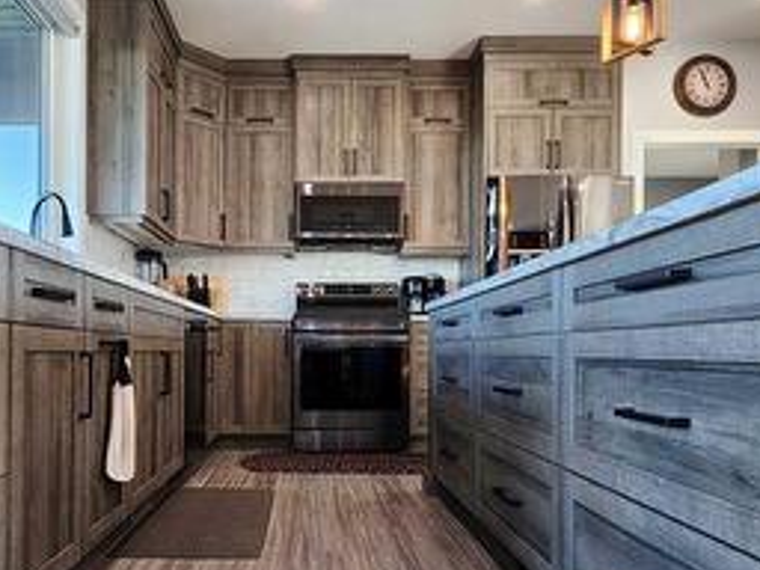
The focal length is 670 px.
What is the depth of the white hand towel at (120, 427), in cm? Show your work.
Opposite edges: (122, 358), (122, 484)
Physical span ~ 38.4 cm
Span in the image = 484 - 358 = 126 px
Depth = focal length * physical span / span in the image = 670 * 38.4 / 126 = 204.2 cm
